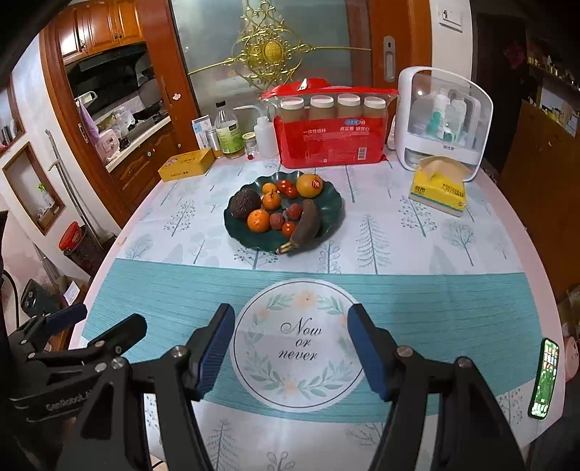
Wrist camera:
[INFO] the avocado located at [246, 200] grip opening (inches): 2.6
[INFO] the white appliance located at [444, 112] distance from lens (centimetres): 41.1
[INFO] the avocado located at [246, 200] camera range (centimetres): 42.4
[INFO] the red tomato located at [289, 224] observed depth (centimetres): 40.4
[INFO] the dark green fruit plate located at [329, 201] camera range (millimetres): 449
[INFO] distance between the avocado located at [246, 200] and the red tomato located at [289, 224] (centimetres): 10.1
